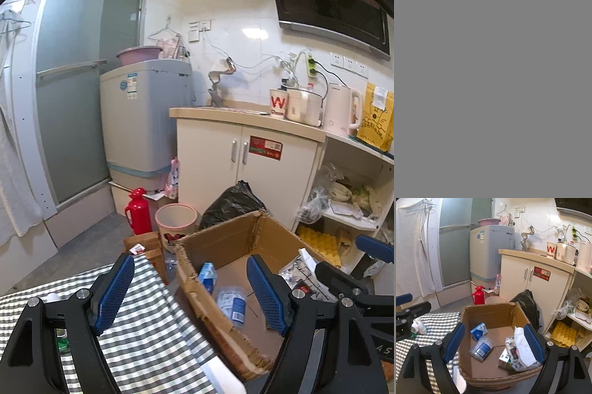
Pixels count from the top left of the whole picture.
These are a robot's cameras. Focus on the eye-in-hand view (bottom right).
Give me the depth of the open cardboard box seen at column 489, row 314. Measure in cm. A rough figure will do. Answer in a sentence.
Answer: The camera is separated from the open cardboard box seen at column 489, row 314 by 39 cm.
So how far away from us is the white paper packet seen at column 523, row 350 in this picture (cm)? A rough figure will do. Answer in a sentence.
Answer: Along the camera's viewing axis, the white paper packet seen at column 523, row 350 is 19 cm out.
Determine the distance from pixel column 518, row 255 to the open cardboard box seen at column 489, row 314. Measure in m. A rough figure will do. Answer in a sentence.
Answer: The estimated distance from the open cardboard box seen at column 489, row 314 to pixel column 518, row 255 is 0.61 m.
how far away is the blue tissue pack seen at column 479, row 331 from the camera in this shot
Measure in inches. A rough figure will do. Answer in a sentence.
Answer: The distance from the camera to the blue tissue pack seen at column 479, row 331 is 15 in.
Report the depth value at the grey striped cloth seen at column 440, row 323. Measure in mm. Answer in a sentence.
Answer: In this image, the depth of the grey striped cloth seen at column 440, row 323 is roughly 388 mm.
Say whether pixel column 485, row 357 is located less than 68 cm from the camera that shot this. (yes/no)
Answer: yes
